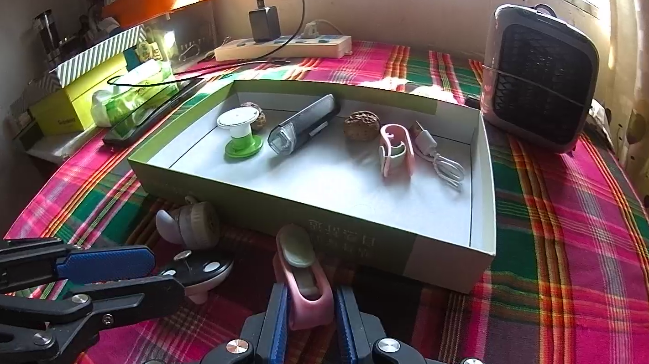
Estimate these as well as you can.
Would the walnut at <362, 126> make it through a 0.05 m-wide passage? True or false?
true
